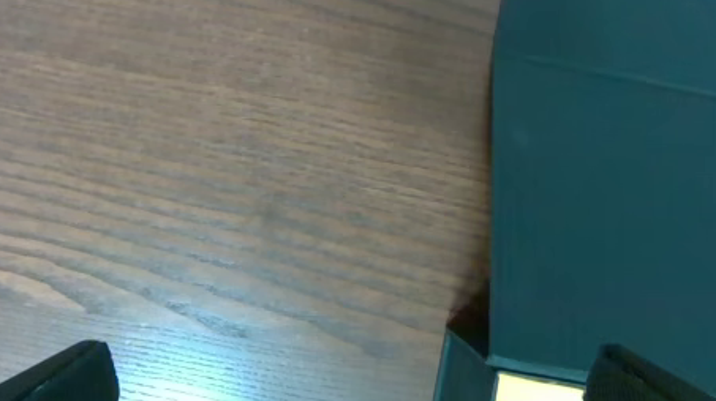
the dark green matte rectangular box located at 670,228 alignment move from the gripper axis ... right 6.5 inches, down 2.4 inches
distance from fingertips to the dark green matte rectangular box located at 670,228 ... 9.2 inches
